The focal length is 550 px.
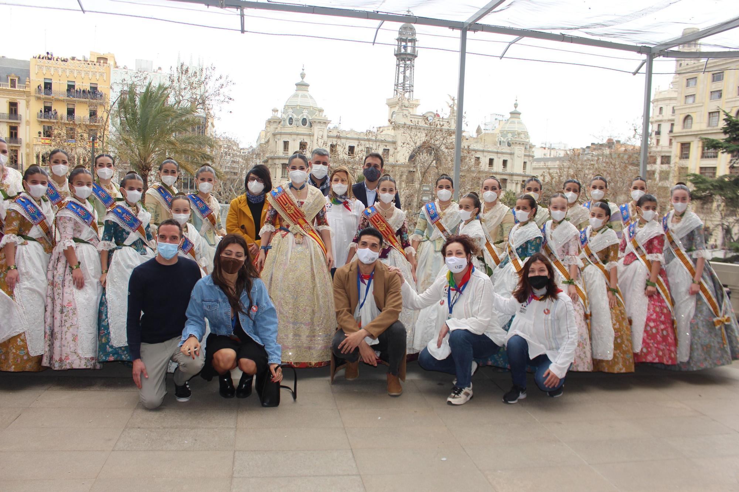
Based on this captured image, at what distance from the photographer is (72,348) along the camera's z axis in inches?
161

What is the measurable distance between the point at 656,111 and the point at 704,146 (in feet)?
203

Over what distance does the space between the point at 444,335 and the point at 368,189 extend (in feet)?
6.00

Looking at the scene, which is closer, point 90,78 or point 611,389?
point 611,389

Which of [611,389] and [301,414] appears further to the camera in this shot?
[611,389]

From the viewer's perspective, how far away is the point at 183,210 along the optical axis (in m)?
4.46

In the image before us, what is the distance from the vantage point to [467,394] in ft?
13.2

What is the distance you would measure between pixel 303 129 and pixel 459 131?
156 ft

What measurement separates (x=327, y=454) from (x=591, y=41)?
5.05m

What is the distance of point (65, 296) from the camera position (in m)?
4.10

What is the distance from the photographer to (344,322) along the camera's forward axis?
161 inches

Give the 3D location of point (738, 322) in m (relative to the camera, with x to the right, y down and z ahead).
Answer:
(4.43, 0.92, 6.55)

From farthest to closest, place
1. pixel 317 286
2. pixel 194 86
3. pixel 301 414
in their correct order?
pixel 194 86 → pixel 317 286 → pixel 301 414

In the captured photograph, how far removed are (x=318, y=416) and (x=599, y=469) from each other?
173 centimetres

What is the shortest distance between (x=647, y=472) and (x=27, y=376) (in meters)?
4.32

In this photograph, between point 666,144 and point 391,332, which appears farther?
point 666,144

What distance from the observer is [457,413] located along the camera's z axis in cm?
379

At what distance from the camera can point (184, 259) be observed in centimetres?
396

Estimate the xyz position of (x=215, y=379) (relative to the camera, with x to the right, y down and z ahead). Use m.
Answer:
(-1.21, 1.06, 4.33)

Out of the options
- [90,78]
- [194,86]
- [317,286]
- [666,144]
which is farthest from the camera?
[666,144]

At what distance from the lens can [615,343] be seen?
464 centimetres

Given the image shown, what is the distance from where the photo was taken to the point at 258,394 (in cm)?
383

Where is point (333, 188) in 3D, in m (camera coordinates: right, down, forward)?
(-0.32, -0.51, 4.88)
